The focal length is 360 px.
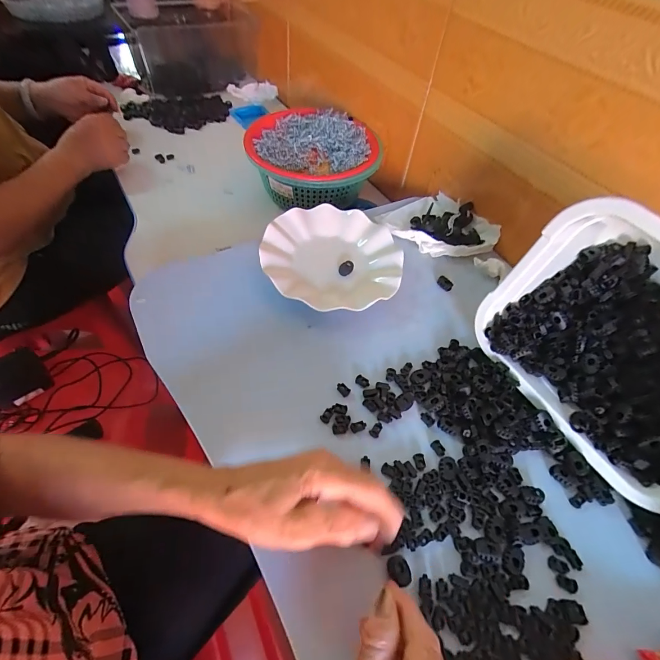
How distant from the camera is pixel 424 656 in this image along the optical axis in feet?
0.69

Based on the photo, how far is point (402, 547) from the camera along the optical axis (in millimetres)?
300

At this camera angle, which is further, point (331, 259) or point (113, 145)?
point (113, 145)

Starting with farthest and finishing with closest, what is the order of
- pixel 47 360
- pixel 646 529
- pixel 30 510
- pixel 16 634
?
pixel 47 360, pixel 646 529, pixel 30 510, pixel 16 634

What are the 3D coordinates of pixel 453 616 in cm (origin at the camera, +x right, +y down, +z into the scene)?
(9.5, 22.2, 27.5)

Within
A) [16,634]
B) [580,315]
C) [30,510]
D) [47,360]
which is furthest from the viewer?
[47,360]

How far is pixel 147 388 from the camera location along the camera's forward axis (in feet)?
2.06

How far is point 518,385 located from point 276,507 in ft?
0.94

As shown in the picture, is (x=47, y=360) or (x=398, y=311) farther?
(x=47, y=360)

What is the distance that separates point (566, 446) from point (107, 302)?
91.8cm

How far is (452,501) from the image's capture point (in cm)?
32.2

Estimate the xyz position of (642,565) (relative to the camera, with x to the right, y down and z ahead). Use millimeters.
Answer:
(271, 204, 309)

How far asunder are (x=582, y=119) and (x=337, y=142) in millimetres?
377

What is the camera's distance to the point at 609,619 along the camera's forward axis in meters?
0.28

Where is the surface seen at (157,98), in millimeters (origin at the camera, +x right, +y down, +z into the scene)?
(-436, -585, 898)

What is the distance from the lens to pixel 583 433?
35.0cm

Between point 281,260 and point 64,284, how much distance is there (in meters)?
0.47

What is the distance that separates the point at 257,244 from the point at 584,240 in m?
0.38

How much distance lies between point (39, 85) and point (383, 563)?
103.5 cm

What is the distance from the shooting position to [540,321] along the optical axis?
0.41 m

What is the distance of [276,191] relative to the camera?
618 millimetres

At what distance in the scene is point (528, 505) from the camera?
32.5 centimetres

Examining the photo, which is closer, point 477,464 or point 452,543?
point 452,543
